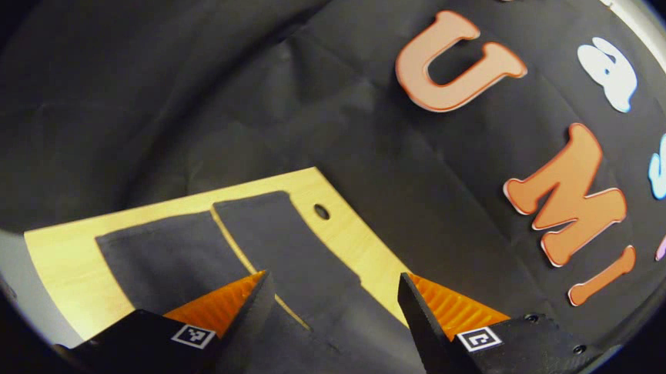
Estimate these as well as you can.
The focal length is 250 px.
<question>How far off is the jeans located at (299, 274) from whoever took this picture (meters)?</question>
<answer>approx. 0.456 meters</answer>
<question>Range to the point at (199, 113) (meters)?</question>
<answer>approx. 0.710 meters</answer>
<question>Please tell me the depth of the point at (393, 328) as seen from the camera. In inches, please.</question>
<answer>approx. 19.2 inches</answer>
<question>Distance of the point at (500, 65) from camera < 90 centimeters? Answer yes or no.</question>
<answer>yes</answer>
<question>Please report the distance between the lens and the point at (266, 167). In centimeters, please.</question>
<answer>approx. 87.6 centimeters</answer>
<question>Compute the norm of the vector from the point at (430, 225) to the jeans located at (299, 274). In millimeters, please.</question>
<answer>approx. 440 millimeters</answer>
